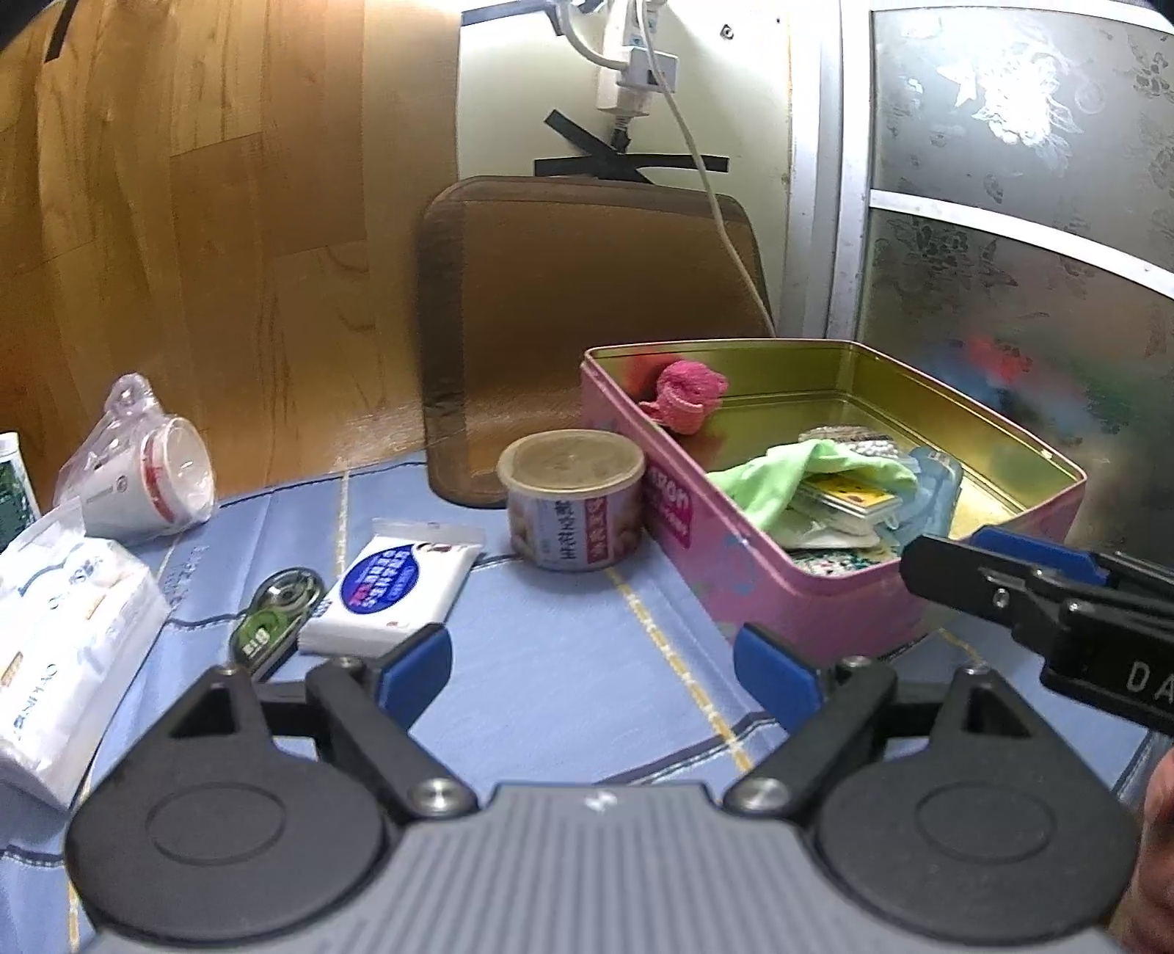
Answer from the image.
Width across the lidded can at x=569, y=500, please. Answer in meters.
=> 0.075 meters.
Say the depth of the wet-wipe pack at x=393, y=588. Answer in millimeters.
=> 273 millimeters.
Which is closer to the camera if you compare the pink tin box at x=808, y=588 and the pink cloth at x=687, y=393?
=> The pink tin box.
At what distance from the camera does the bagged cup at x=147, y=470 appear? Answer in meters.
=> 0.308 meters.
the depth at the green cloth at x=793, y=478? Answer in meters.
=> 0.273 meters.
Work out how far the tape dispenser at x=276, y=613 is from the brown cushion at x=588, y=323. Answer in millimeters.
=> 366 millimeters.
